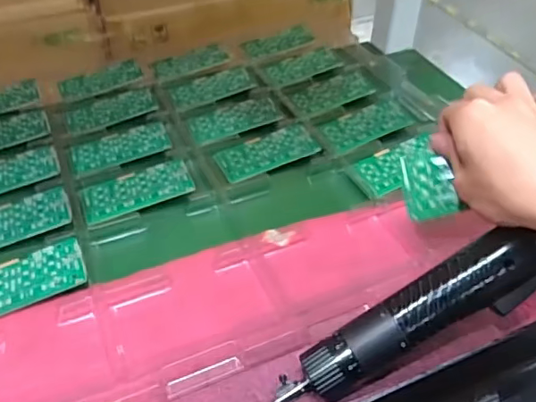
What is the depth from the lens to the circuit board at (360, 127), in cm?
55.3
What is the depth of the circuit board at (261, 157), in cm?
51.8
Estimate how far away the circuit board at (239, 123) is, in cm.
56.1
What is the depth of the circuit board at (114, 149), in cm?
52.4
